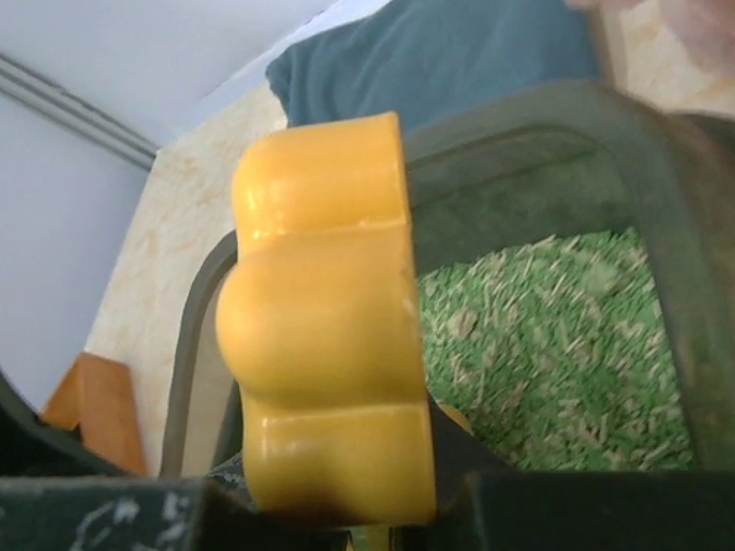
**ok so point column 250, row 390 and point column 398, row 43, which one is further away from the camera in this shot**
point column 398, row 43

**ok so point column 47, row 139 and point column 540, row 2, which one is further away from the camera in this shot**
point column 47, row 139

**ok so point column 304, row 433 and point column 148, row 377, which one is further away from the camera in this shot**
point column 148, row 377

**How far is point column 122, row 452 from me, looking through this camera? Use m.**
0.464

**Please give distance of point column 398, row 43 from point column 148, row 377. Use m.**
0.364

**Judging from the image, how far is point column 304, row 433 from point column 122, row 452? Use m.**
0.465

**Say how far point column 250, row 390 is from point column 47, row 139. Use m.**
0.843

